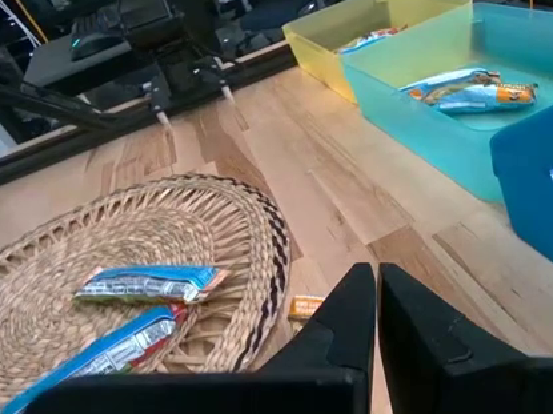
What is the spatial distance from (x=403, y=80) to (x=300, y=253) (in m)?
0.265

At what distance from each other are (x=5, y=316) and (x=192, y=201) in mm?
182

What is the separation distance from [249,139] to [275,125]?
1.43 inches

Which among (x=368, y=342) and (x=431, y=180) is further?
(x=431, y=180)

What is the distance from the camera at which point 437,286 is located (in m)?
0.271

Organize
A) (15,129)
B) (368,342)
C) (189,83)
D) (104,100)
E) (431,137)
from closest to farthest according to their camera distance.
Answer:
(368,342)
(431,137)
(189,83)
(104,100)
(15,129)

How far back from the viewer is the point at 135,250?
0.420 m

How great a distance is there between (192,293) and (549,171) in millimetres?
264

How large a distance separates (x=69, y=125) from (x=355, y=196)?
58.2cm

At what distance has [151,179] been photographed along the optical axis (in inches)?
21.82

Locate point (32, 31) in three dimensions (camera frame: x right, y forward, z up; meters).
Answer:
(-1.429, 2.813, 1.043)

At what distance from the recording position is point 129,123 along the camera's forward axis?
28.25 inches

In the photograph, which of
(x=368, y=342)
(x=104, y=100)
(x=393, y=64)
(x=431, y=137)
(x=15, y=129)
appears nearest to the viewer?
(x=368, y=342)

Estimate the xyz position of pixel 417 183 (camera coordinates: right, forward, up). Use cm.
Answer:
(12.0, 36.3, 2.0)

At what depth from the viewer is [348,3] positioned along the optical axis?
2.162 ft

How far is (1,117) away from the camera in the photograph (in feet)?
7.070

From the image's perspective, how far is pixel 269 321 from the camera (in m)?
0.298

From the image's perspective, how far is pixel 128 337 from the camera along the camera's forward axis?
0.309 m

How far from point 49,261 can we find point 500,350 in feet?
1.559

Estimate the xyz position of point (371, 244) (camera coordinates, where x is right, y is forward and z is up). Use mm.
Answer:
(71, 325, -28)

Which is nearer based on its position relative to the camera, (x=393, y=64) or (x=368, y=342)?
(x=368, y=342)

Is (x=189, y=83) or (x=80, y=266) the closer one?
(x=80, y=266)

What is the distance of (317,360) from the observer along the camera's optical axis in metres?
0.062
